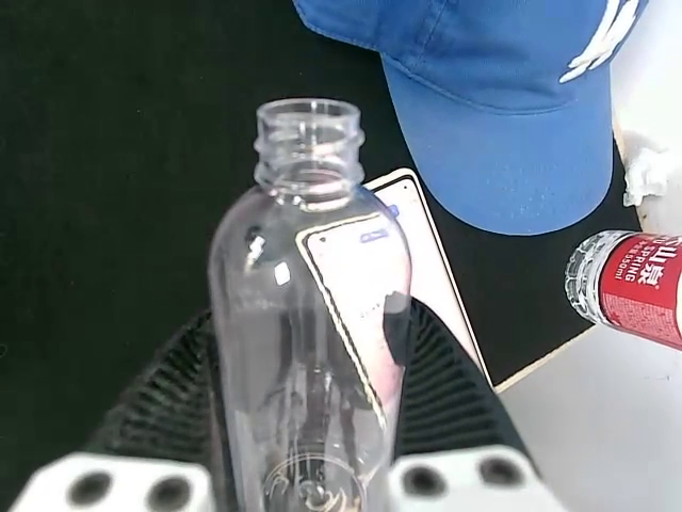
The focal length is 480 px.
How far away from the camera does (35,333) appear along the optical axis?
236mm

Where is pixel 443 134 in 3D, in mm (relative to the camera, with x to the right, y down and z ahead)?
(61, -65, 271)

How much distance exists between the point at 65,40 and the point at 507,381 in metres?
0.315

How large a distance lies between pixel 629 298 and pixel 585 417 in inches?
7.17

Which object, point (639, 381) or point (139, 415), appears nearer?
point (139, 415)

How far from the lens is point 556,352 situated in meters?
0.328

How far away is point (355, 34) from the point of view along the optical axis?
0.806 feet

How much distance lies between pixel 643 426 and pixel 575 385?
6.6 cm

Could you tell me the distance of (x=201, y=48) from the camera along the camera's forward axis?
9.54 inches

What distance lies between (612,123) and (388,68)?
0.532 ft

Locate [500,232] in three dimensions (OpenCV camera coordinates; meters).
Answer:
(0.099, -0.011, 0.290)

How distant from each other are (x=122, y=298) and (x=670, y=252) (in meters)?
0.285

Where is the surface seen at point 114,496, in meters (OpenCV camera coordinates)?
(-0.033, 0.037, 0.073)

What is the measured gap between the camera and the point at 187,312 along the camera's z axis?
254 mm

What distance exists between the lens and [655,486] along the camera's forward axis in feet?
1.334

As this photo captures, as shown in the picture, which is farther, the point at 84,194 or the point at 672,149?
the point at 672,149

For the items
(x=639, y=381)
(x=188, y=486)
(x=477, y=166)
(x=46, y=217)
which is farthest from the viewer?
(x=639, y=381)

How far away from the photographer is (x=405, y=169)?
0.275 m

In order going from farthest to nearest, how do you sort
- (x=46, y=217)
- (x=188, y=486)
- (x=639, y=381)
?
(x=639, y=381)
(x=46, y=217)
(x=188, y=486)

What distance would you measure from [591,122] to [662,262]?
88mm

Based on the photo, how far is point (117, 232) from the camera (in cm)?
24.1

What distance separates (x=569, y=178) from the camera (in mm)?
282

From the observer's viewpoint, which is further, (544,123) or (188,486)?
(544,123)
